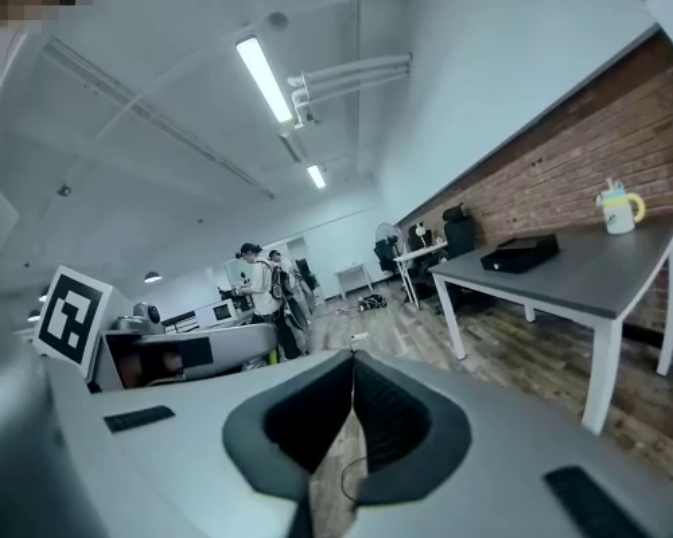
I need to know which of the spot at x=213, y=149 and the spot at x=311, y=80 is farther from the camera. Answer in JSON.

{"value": "spot at x=213, y=149"}

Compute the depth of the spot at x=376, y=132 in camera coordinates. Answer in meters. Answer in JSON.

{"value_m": 3.23}

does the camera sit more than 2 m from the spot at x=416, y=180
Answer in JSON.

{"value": true}

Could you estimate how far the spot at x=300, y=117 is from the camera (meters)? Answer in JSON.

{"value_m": 1.98}

